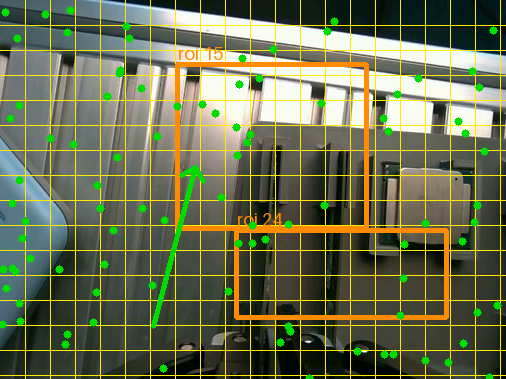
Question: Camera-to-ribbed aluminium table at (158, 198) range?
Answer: 196mm

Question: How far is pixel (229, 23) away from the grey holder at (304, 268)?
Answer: 162mm

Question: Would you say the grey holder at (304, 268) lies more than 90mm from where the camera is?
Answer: yes

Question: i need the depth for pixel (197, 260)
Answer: 194mm

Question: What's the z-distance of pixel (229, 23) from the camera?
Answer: 199mm

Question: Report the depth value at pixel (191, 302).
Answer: 192mm

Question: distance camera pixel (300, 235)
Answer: 188mm

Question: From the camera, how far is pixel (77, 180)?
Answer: 194mm

